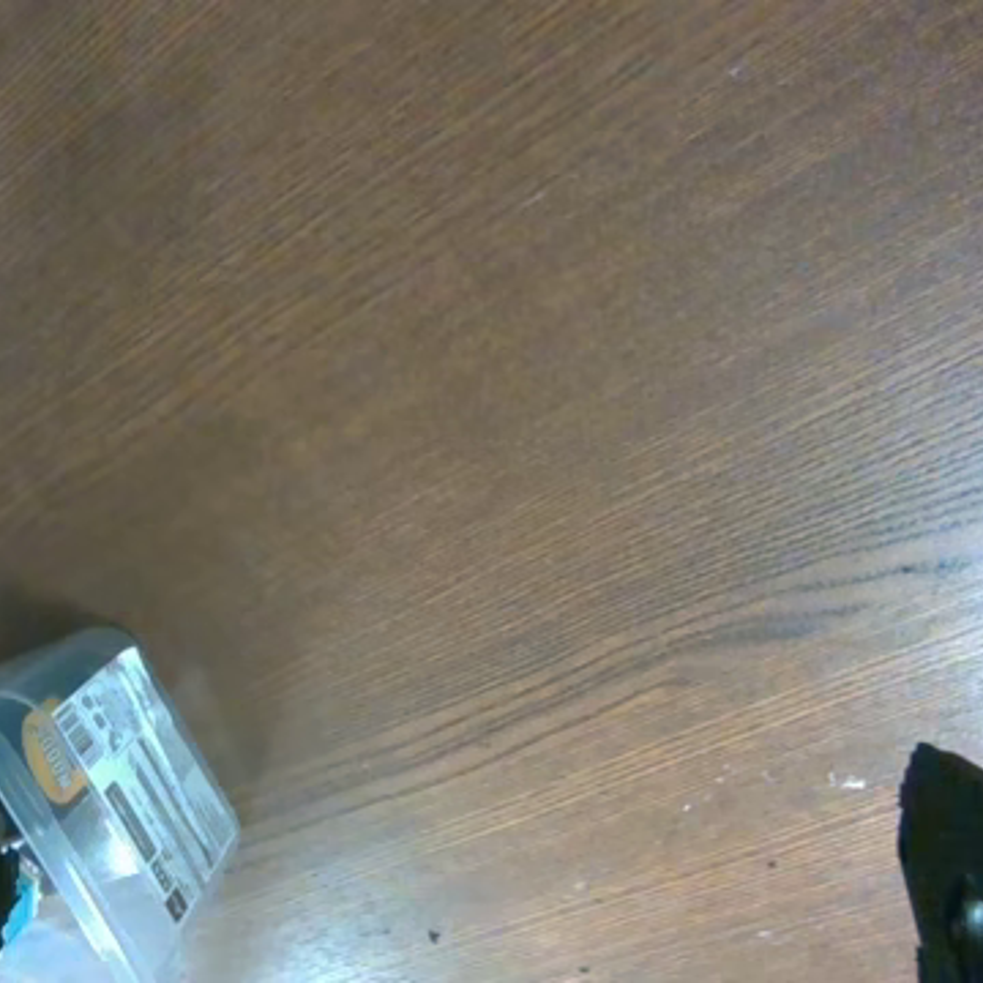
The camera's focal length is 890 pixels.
**Question:** Do I correct left or right to get aligned with the container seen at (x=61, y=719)?
**Answer:** Left.

**Question:** How far off is the container from whoever took this picture?
**Answer:** ~29.2cm.

